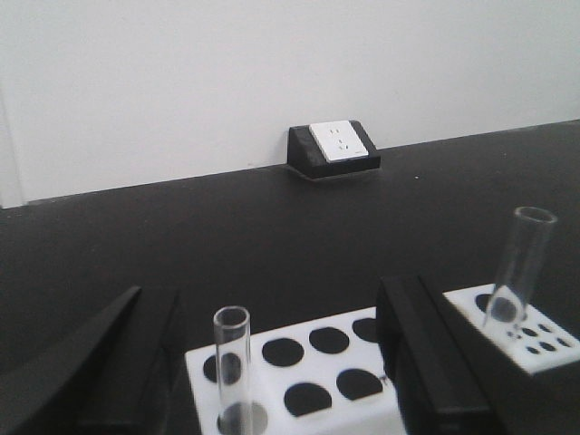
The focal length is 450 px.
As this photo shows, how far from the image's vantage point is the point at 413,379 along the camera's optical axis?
8.3 cm

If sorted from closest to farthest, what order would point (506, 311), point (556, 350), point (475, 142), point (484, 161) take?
point (506, 311), point (556, 350), point (484, 161), point (475, 142)

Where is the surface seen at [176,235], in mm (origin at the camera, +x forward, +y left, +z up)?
(558, 130, -47)

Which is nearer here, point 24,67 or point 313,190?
point 24,67

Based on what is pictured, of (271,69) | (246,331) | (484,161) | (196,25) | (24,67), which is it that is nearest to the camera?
(246,331)

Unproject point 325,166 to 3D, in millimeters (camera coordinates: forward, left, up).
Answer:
(749, -76, 52)

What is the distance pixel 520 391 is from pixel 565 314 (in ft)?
1.477

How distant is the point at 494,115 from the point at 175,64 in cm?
75.9

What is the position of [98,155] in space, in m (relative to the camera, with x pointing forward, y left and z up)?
(0.654, 0.266, 0.061)

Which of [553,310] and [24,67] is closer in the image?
[553,310]

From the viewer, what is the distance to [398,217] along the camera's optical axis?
62.7 centimetres

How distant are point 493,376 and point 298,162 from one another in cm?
70.5

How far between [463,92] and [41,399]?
3.389 feet

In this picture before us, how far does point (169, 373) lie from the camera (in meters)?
0.102

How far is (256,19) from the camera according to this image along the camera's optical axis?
69.2cm

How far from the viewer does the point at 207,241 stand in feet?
1.793

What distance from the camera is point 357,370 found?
0.239 meters

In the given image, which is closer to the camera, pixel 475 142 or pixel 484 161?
pixel 484 161

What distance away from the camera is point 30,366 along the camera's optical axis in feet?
0.258

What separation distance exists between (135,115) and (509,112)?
2.837 feet

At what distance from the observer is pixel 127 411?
0.247 feet

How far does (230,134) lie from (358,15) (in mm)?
302

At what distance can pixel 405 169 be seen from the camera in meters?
0.806
